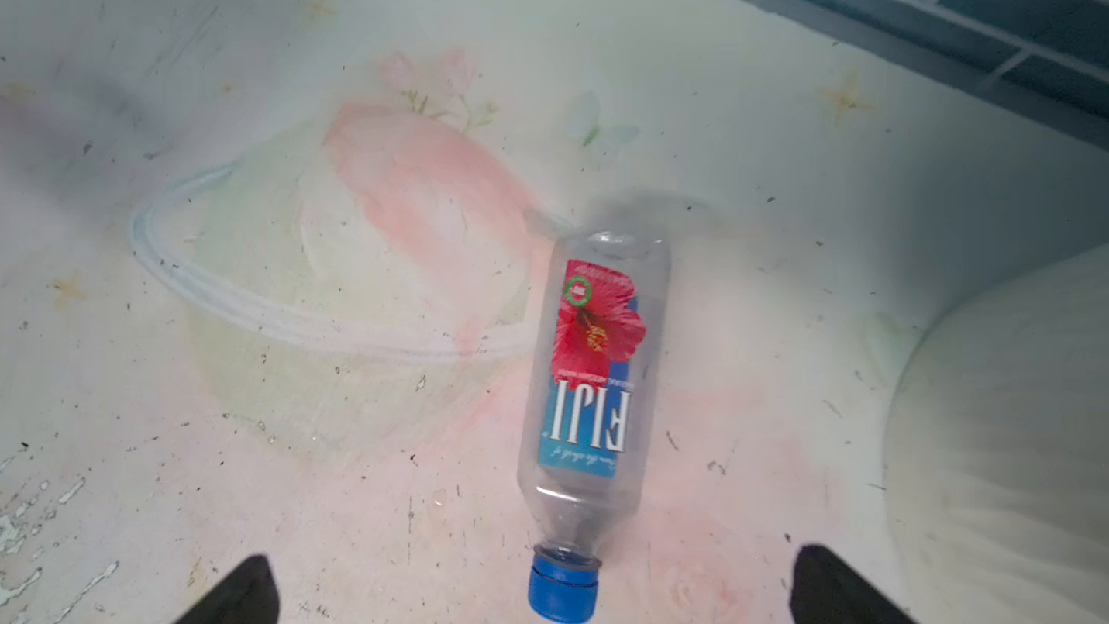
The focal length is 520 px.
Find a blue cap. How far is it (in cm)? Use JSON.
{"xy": [564, 572], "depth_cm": 22.6}
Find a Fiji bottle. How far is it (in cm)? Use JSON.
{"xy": [590, 407], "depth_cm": 24.3}
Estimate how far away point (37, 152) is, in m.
0.33
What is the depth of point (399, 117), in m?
0.32
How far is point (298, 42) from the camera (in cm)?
33.6
